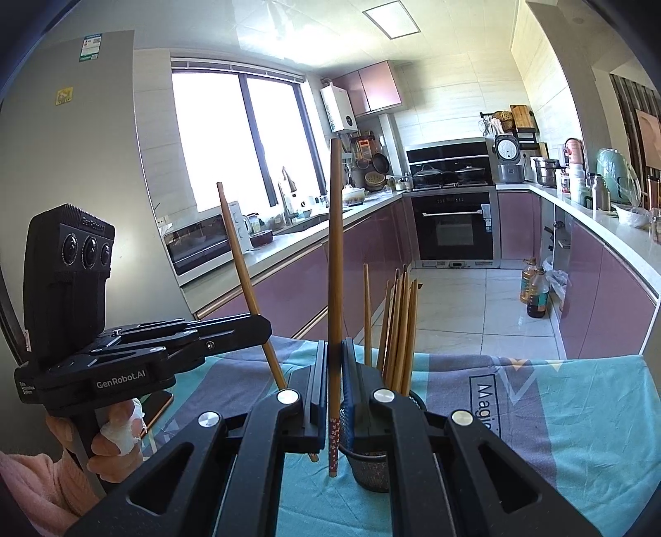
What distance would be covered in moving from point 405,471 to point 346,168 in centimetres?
271.8

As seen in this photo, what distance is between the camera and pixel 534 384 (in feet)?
0.81

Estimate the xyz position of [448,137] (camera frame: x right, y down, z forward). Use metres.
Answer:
(1.240, -1.606, 2.173)

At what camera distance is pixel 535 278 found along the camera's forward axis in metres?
1.31

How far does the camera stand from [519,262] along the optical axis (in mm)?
1910

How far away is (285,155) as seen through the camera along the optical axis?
2.04 m

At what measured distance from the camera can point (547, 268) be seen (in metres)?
1.25

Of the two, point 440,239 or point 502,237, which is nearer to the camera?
point 502,237

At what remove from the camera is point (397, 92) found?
1.99m

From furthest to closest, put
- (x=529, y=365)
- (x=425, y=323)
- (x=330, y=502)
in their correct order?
(x=425, y=323) → (x=529, y=365) → (x=330, y=502)

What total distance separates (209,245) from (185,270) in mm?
145

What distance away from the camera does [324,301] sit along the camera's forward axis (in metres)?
1.26

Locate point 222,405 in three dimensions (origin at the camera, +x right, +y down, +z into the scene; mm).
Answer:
(-186, 199, 368)

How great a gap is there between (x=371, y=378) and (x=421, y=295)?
207.9cm

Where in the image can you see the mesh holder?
(372, 471)

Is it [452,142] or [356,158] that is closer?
[452,142]

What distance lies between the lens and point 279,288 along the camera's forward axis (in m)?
0.99

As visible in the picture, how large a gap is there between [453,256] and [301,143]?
187.3 cm
